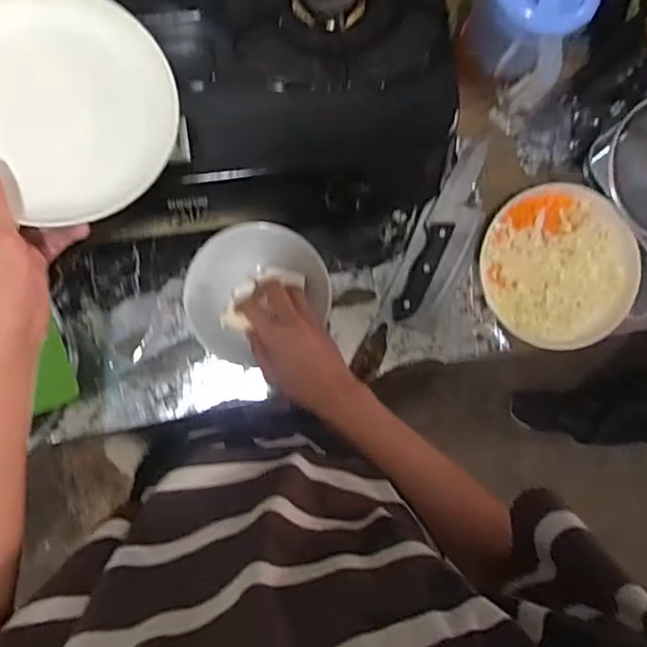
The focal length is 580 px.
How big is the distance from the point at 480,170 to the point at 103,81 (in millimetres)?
447

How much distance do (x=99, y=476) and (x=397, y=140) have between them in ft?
4.036

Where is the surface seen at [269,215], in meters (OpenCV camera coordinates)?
(-0.065, -0.131, 0.708)

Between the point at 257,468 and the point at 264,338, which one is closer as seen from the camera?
the point at 257,468

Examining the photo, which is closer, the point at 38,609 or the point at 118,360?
the point at 38,609

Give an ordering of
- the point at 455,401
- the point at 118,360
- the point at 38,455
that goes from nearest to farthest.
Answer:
the point at 118,360 < the point at 38,455 < the point at 455,401

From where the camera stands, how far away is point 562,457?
1678mm

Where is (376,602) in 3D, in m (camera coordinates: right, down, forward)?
(0.028, 0.150, 0.313)

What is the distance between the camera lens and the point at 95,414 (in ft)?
2.228

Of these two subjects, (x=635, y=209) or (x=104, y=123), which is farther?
(x=635, y=209)

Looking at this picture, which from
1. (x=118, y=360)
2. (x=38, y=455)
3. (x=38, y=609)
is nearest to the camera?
(x=38, y=609)

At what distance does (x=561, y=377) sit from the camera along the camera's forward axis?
1590 millimetres

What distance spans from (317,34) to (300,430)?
1.345 ft

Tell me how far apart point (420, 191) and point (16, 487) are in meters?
0.510

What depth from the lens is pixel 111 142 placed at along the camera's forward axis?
1.546ft

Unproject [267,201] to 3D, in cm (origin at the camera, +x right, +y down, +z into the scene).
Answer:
(-6.8, -14.8, 70.4)

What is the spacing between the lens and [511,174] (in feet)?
2.349

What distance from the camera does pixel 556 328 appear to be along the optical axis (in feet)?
2.319

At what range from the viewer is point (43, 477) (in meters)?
1.435

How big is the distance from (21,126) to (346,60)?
1.076 feet

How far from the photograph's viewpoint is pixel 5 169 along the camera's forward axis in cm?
44.4

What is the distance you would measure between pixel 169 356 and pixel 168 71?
0.329 meters

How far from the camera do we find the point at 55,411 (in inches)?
26.54
